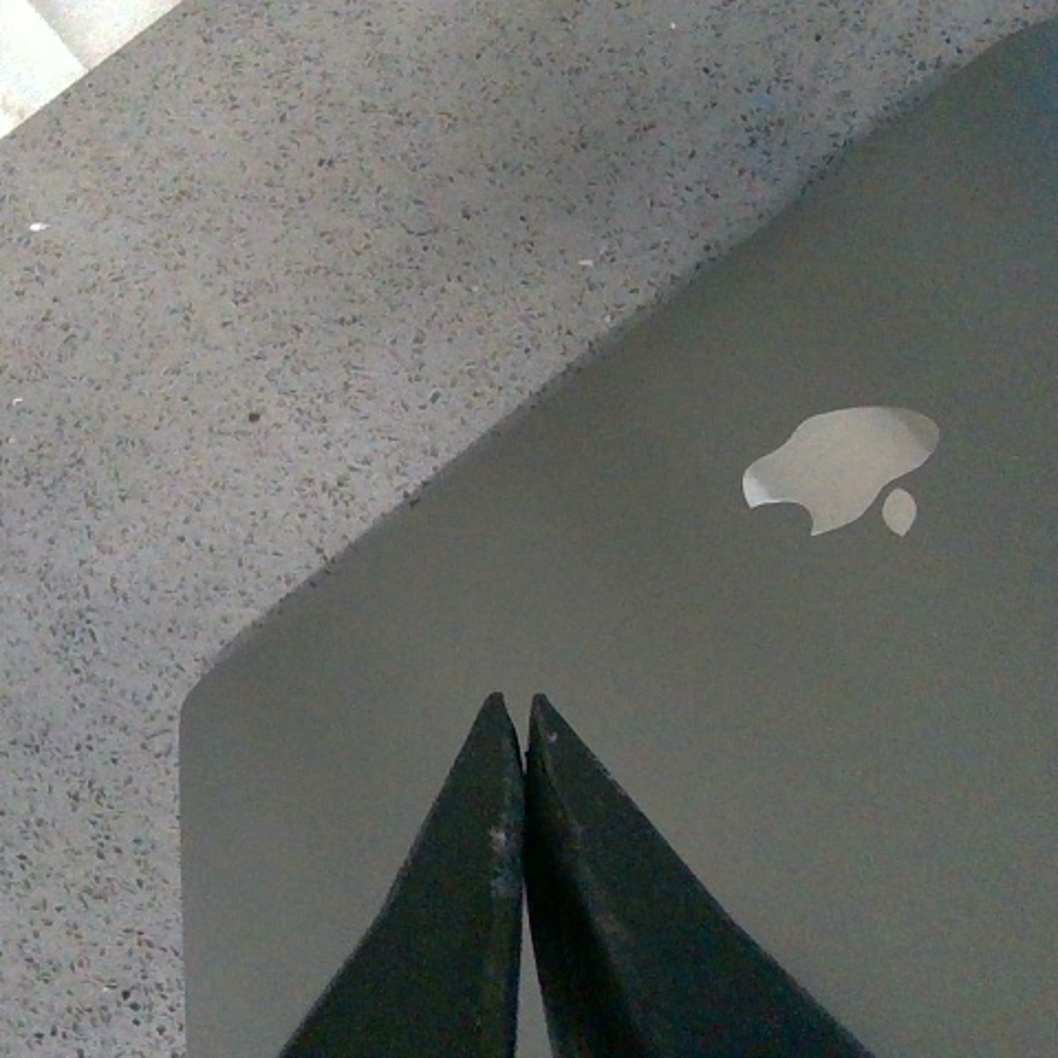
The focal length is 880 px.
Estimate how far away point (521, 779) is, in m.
0.083
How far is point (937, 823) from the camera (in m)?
0.195
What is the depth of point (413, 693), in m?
0.238
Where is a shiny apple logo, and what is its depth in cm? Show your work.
Pixel: (840, 468)
Opposite edges: (746, 470), (913, 470)
Size in pixels = 913 - 746 = 167 px
Physical size ~ 4.0 cm
Depth = focal length * physical size / size in pixels = 880 * 4.0 / 167 = 21.1 cm
